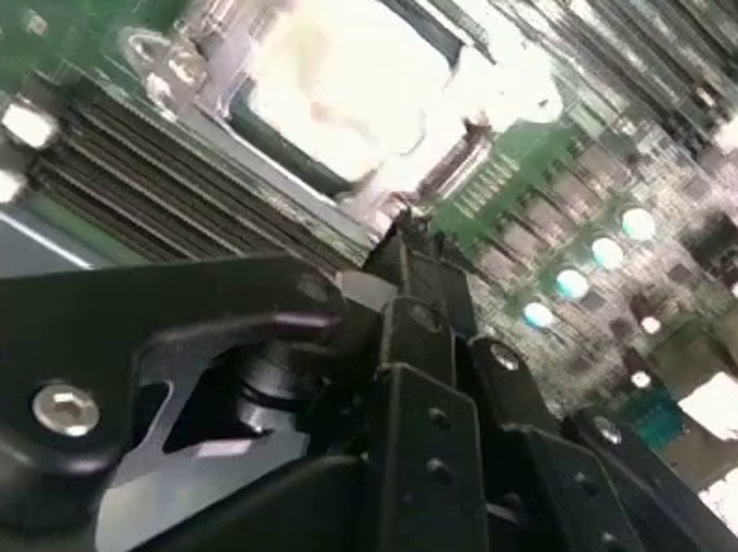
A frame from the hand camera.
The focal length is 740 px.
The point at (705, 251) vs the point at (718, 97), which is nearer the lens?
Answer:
point at (718, 97)
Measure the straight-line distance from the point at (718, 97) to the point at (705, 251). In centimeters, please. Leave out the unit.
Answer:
5.2
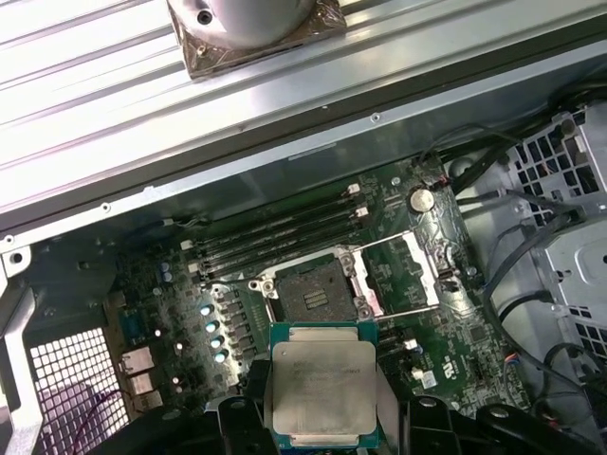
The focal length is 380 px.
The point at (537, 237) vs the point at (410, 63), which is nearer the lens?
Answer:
point at (537, 237)
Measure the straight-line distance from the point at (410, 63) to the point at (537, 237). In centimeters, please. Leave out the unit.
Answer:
20.5
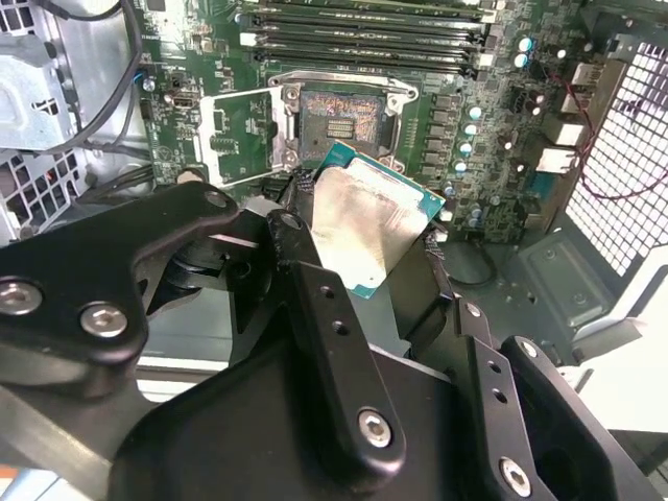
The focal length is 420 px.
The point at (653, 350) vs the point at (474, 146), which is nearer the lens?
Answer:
point at (653, 350)
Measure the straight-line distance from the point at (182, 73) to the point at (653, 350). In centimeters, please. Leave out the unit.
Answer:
33.0
